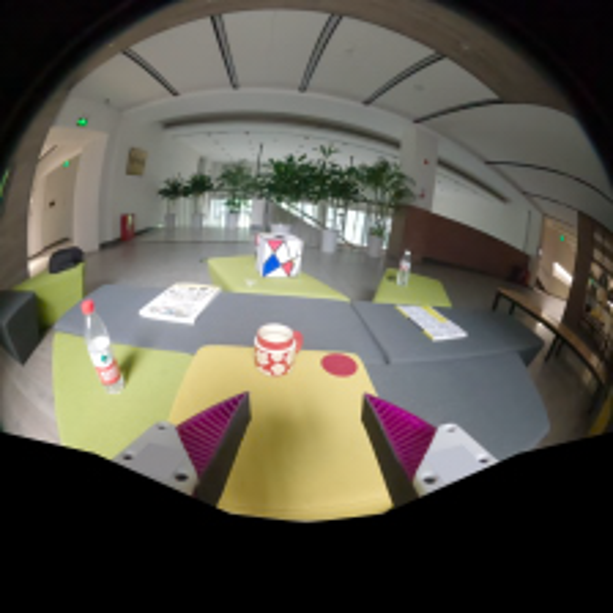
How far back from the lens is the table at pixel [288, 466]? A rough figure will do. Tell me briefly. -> Depth: 31 cm.
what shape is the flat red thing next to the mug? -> round, like a disc
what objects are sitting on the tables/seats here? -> A patterned mug, a red coaster-like disc, two plastic bottles, some printed papers or magazines, and a white box with colored shapes.
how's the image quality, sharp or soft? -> It's a bit soft and low-res, with fisheye distortion and black borders.
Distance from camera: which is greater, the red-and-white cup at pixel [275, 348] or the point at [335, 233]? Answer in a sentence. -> The point at [335, 233] is more distant.
